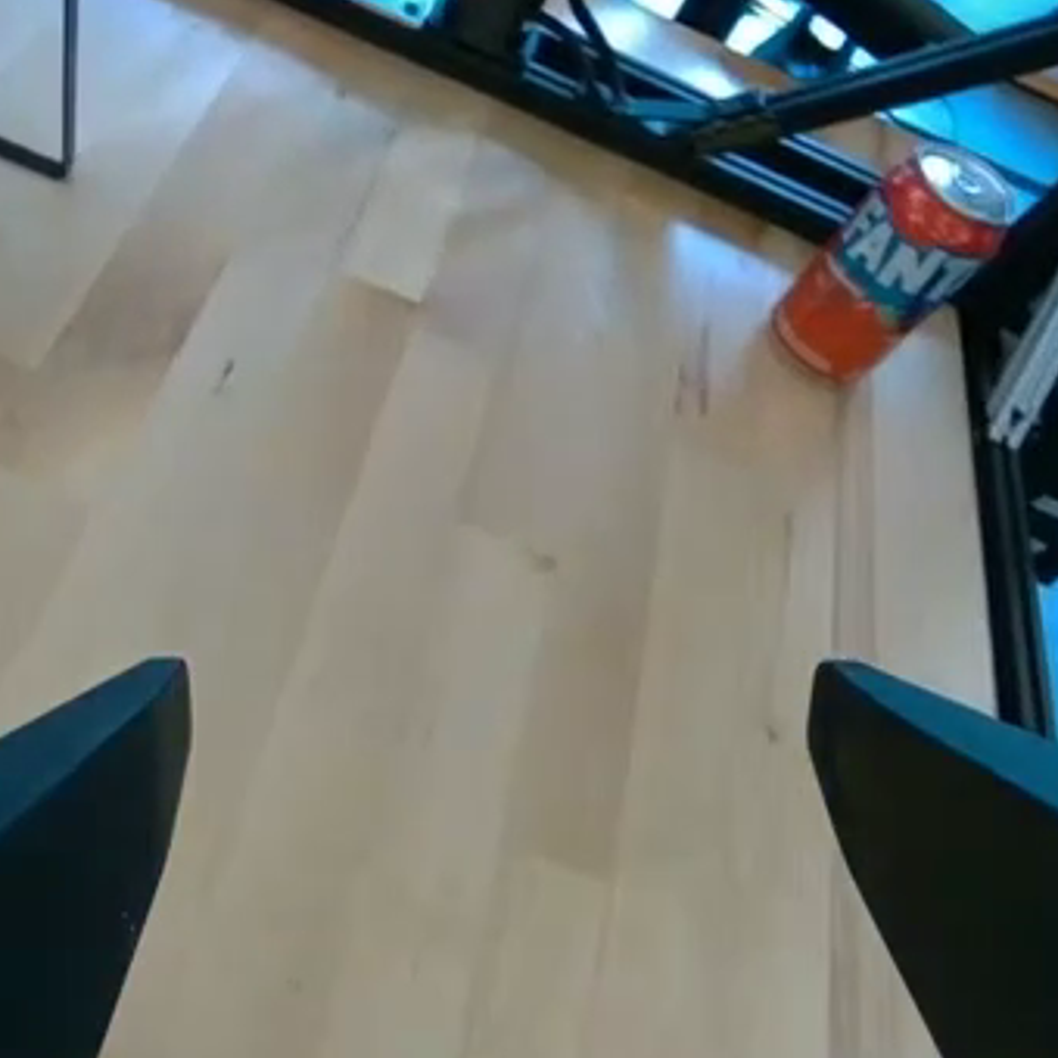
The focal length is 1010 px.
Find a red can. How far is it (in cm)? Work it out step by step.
Location: (916, 238)
Endpoints: (850, 219), (938, 307)
Size in pixels = √((938 − 850)² + (307 − 219)²) = 124 px
True size ≈ 6.3 cm
Depth = focal length × true size ÷ size in pixels = 1010 × 6.3 ÷ 124 = 51.3 cm
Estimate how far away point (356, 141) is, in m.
0.551
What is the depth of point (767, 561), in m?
0.486
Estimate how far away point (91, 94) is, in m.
0.509
